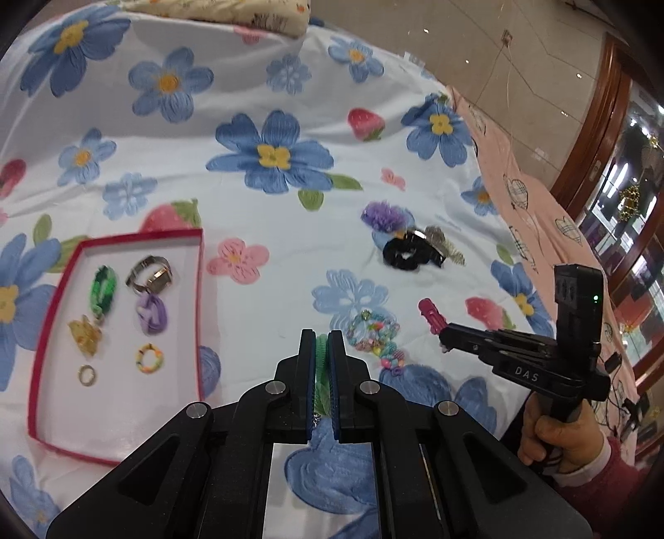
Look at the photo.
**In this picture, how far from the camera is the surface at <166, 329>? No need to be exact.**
24 cm

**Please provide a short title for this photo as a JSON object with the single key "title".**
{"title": "Sorting Hair Accessories on a Floral Sheet"}

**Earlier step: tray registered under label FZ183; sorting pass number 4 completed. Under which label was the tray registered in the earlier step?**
FZ183

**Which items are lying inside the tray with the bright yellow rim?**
The rim is reddish-pink; it holds small hair accessories.

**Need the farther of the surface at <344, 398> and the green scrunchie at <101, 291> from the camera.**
The green scrunchie at <101, 291>

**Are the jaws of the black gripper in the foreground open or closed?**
Nearly closed, with a narrow gap.

